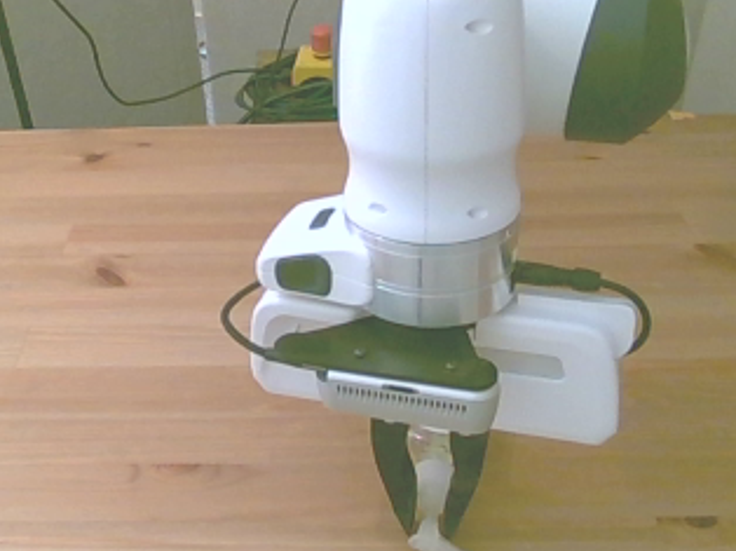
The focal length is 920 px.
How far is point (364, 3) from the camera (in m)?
0.394
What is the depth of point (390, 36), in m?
0.387
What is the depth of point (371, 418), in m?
0.523
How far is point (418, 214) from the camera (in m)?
0.419
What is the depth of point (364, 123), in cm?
41.1
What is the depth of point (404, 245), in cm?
42.6
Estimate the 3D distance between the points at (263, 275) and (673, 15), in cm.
24.4
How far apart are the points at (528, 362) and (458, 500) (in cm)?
11.3
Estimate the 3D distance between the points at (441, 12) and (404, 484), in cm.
29.3
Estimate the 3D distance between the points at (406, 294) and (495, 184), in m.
0.067
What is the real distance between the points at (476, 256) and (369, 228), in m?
0.052
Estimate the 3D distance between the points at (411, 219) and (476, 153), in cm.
4.3
